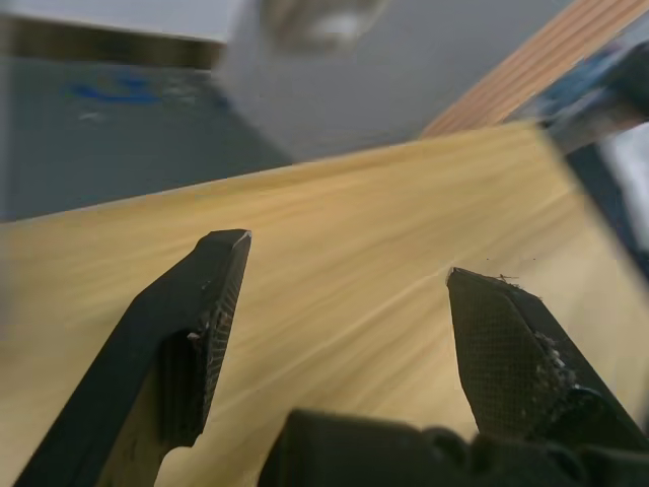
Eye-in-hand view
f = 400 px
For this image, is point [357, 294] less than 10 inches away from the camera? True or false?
true
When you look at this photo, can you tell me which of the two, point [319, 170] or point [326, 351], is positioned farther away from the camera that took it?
point [319, 170]
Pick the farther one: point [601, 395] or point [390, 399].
point [390, 399]
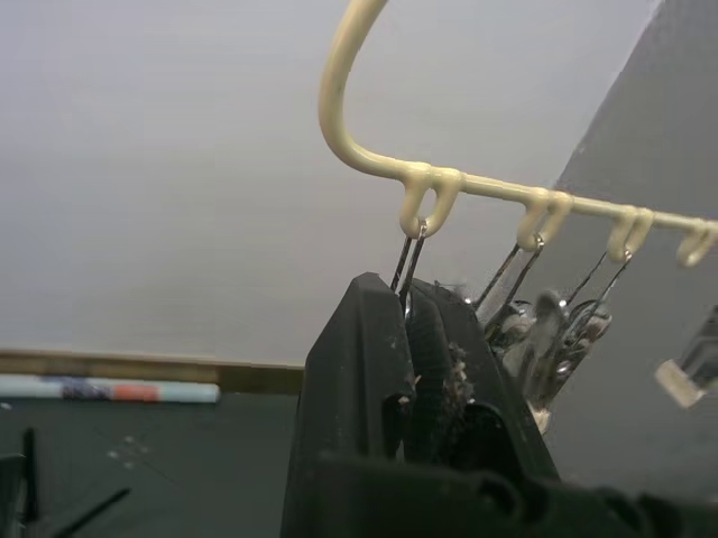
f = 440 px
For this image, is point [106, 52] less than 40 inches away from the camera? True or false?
true
